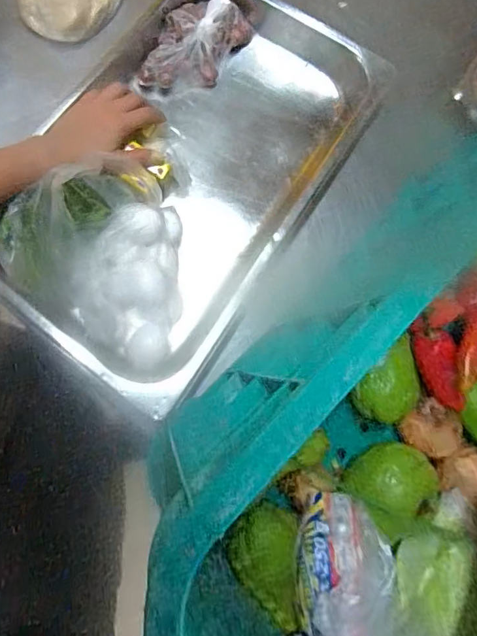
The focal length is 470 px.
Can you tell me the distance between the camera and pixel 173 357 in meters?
0.537

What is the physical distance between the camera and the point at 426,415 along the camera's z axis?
52.1 centimetres

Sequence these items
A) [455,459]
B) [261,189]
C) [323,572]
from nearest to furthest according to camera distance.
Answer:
[323,572]
[455,459]
[261,189]

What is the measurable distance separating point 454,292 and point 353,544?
0.244m

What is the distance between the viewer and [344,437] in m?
0.545

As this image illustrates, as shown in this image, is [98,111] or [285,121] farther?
[285,121]

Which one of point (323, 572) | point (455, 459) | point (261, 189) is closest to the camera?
point (323, 572)

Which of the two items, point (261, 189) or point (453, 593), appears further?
point (261, 189)

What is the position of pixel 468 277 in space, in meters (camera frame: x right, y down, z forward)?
(0.222, -0.055, 0.515)

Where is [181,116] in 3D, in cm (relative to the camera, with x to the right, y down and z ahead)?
(-7.7, -27.4, 57.5)

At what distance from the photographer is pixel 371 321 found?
0.541m

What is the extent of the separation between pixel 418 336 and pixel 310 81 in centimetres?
33.7

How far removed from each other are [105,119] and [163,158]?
79mm

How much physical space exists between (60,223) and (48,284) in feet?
0.236

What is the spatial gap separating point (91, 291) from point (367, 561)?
0.317 metres

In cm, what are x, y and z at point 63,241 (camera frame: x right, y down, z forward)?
(-17.5, -8.0, 44.1)

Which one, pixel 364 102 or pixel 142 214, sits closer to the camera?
pixel 142 214

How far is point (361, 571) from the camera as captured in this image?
45.4 cm

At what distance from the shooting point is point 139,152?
1.590 ft

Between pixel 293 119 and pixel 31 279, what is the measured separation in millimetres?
385

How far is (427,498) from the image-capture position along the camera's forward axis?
0.509m

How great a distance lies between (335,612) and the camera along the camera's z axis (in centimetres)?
43.6

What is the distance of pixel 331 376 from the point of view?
0.520 meters
